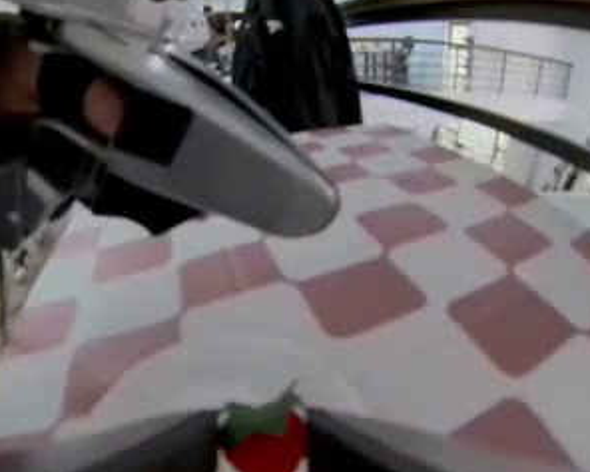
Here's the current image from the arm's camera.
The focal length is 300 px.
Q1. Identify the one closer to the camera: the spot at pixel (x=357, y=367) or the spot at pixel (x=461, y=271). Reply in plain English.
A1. The spot at pixel (x=357, y=367) is nearer.

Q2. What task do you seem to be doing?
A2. Placing or picking up a red, green-topped object at a plate

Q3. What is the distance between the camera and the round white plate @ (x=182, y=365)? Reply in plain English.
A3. That's 16.5 cm.

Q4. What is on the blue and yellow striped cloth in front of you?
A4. The cloth isn't blue and yellow striped; it has a red and white checkered pattern.

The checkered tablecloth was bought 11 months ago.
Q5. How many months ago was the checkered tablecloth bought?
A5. It was bought 11 months ago.

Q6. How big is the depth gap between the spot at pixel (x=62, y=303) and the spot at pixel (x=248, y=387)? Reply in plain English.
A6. About 7.0 cm further away.

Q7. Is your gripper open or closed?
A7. Your gripper is partly closed, with its fingers on either side of a red object with a green top.

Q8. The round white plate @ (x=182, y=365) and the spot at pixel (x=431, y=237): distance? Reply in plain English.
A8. I'd say 24.1 cm.

